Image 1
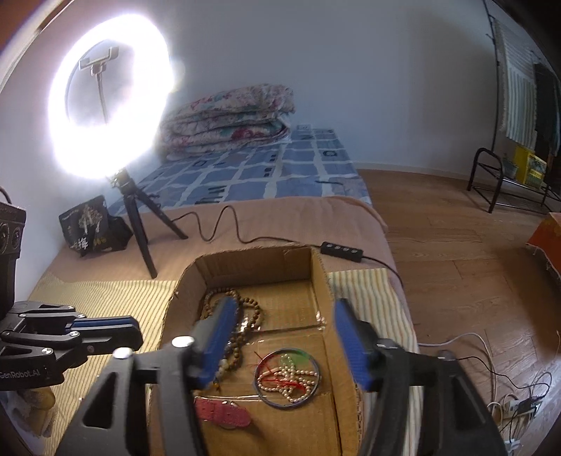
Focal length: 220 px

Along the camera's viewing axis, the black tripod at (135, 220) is 32 cm out.
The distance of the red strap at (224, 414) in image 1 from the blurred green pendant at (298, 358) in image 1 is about 11 cm.
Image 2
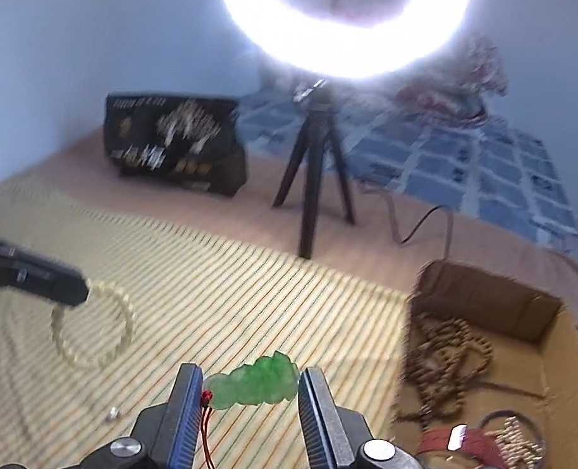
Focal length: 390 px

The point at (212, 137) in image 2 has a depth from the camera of 53 cm.
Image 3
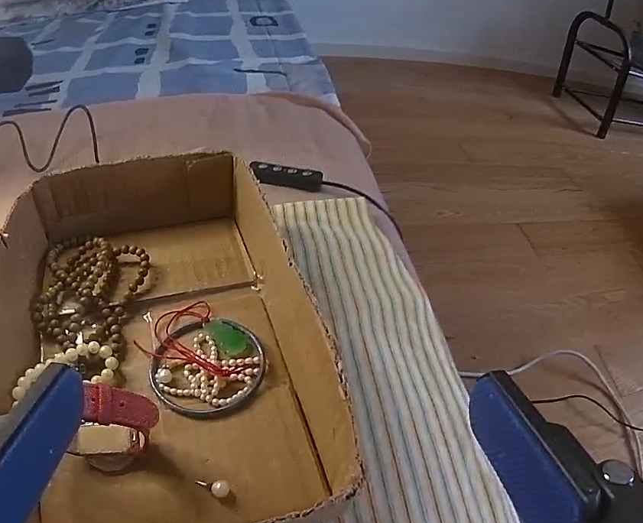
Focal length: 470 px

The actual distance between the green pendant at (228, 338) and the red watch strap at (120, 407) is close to 10 cm.
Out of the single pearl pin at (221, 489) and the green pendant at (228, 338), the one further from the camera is the green pendant.
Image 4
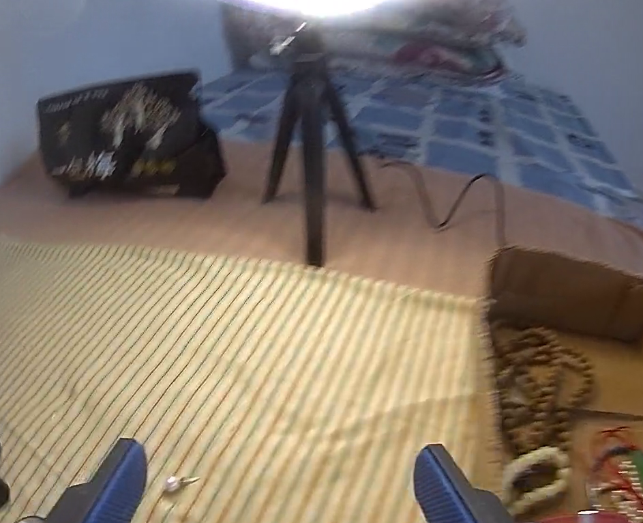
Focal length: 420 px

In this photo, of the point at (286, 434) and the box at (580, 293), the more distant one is the box at (580, 293).
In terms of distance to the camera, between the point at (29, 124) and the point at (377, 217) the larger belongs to the point at (29, 124).
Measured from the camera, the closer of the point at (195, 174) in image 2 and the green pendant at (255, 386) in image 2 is the green pendant at (255, 386) in image 2.
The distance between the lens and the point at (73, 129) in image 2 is 71 cm.
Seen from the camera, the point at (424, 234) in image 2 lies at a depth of 52 cm.
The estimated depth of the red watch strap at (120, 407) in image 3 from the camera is 19 cm.
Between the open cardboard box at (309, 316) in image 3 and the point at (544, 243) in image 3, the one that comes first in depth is the open cardboard box at (309, 316) in image 3.
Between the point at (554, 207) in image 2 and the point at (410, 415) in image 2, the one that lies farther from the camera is the point at (554, 207) in image 2.
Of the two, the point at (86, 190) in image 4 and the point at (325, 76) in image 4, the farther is the point at (86, 190) in image 4.
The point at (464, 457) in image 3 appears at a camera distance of 26 cm.
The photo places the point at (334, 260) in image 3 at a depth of 36 cm.
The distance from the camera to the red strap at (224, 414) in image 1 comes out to 13 cm.
